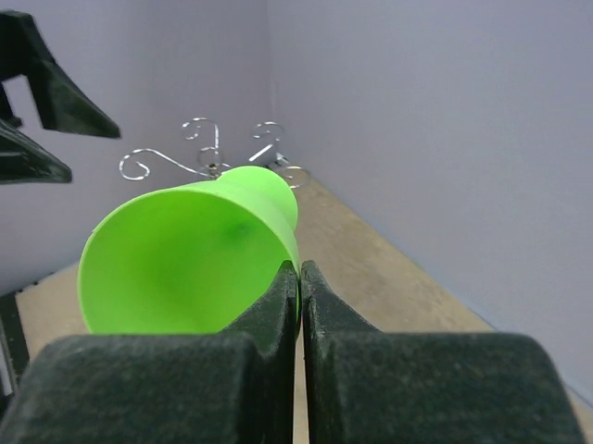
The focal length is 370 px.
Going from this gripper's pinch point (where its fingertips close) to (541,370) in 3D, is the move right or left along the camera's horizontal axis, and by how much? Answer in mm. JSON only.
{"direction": "right", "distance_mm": 23}

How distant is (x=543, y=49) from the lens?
0.43m

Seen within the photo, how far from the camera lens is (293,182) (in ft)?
3.12

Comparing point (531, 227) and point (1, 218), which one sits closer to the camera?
point (531, 227)

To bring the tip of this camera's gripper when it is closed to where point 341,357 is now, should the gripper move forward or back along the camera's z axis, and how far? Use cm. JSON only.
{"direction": "back", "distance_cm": 11.5}

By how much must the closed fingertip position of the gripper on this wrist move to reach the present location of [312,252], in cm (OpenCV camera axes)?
(2.3, 3.9, 64.8)

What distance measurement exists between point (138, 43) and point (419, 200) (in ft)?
1.96

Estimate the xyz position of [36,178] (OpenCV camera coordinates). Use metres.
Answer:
(-0.207, -0.037, 0.279)

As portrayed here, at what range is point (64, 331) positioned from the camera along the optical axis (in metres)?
0.69

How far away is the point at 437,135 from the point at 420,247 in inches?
9.76

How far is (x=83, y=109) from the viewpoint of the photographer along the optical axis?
34.3 cm

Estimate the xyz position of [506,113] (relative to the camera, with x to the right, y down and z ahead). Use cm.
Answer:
(27.7, -15.5, 49.0)

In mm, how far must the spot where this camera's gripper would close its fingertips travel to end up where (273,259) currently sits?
45

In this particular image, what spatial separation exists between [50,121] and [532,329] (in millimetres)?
747

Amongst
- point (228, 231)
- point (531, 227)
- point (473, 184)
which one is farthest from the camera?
point (473, 184)

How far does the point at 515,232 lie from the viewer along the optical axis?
1.838ft

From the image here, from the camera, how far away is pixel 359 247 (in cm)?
80.3

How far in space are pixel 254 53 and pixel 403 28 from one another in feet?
1.26

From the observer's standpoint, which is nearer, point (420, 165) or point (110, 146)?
point (420, 165)

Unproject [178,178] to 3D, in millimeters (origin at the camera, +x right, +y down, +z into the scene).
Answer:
(-306, -118, 893)

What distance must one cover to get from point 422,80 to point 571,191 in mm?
266

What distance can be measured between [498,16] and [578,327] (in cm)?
46.4

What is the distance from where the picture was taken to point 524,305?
0.61 m

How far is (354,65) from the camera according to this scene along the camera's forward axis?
2.189 ft

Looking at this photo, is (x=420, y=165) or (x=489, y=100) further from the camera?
(x=420, y=165)

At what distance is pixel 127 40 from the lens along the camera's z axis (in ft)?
2.11

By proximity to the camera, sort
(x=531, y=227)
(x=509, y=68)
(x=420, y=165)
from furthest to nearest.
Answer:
(x=420, y=165)
(x=531, y=227)
(x=509, y=68)
